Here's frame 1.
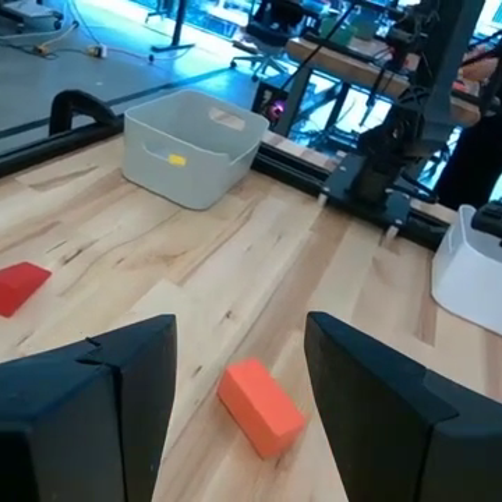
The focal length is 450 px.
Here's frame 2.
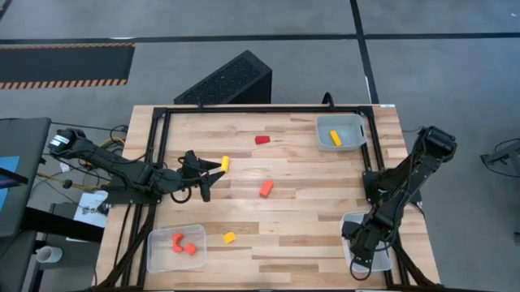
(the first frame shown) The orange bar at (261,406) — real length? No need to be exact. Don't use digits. Seventy millimetres
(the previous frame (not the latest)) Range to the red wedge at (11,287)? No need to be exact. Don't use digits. Three hundred forty-nine millimetres
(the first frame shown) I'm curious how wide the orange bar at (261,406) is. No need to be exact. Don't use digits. Forty-one millimetres
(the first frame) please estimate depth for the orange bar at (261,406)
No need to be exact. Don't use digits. Three hundred ten millimetres
